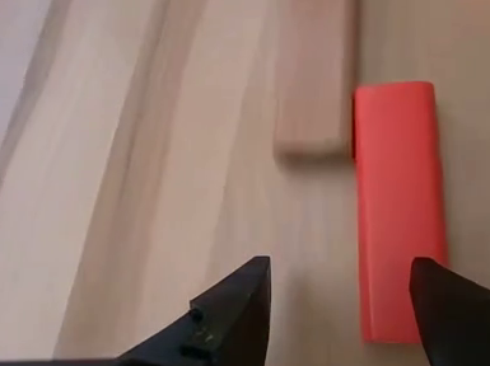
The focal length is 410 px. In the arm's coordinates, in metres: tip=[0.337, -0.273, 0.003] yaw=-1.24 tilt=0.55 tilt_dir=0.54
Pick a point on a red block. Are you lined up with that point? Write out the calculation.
Red block: pixel (400, 206)
Going straight down, the gripper lands at: (346, 282)
Gap right in the picture ≈ 0.016 m
Gap up in the picture ≈ 0.021 m
Picture right, in the arm's axes = (cos(yaw), sin(yaw)) = (cos(-1.24), sin(-1.24)) = (0.325, -0.946)
Picture up, in the arm's axes = (-sin(yaw), cos(yaw)) = (0.946, 0.325)
Move = gap right × picture right + gap up × picture up = 0.016 × (0.325, -0.946) + 0.021 × (0.946, 0.325) = (0.025, -0.008) m
Goal = tip + move = (0.337, -0.273) + (0.025, -0.008) = (0.362, -0.281) m
Length of the move = √(0.025² + (-0.008)²) = 0.026 m
Lined up (within 0.02 m)? 0.026 ≥ 0.02, so no
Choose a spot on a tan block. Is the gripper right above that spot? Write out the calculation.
Tan block: pixel (318, 60)
Going straight down, the gripper lands at: (346, 282)
Gap right in the picture ≈ -0.007 m
Gap up in the picture ≈ 0.072 m
Picture right, in the arm's axes = (cos(yaw), sin(yaw)) = (cos(-1.24), sin(-1.24)) = (0.325, -0.946)
Picture up, in the arm's axes = (-sin(yaw), cos(yaw)) = (0.946, 0.325)
Move = gap right × picture right + gap up × picture up = -0.007 × (0.325, -0.946) + 0.072 × (0.946, 0.325) = (0.066, 0.030) m
Goal = tip + move = (0.337, -0.273) + (0.066, 0.030) = (0.403, -0.243) m
Length of the move = √(0.066² + 0.030²) = 0.072 m
Lined up (within 0.02 m)? 0.072 ≥ 0.02, so no
